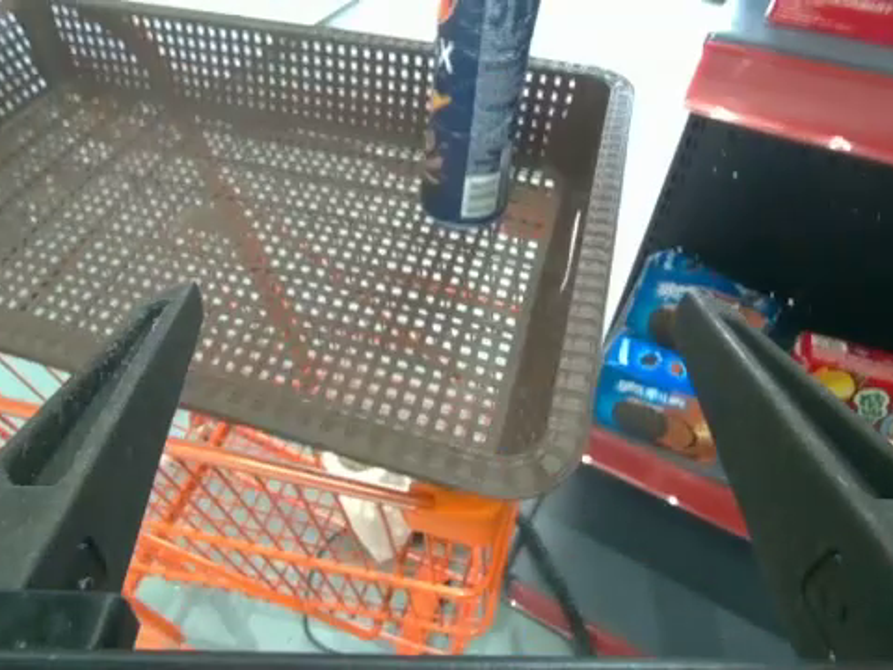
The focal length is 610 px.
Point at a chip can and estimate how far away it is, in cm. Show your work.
Pixel: (473, 112)
Edge pixels: (428, 102), (518, 116)
Apparent size = sqrt((518 - 428)**2 + (116 - 102)**2) = 91 px
Actual size ~ 5.6 cm
Distance = focal length * actual size / apparent size = 610 * 5.6 / 91 = 37.5 cm
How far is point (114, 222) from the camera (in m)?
0.437
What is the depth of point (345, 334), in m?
0.371
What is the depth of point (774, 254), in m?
0.651
